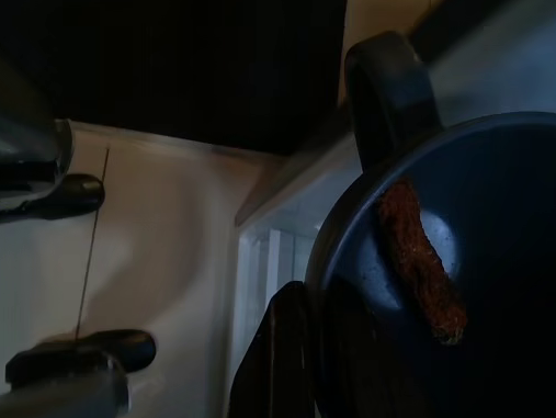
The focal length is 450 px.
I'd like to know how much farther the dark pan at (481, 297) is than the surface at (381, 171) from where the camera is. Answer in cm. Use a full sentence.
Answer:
How much farther the dark pan at (481, 297) is than the surface at (381, 171) from the camera: 4.8 cm.
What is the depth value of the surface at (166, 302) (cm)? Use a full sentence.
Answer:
The surface at (166, 302) is at a depth of 68.7 cm.
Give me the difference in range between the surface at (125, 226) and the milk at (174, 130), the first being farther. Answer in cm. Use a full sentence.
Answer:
I can't find the milk in this picture.
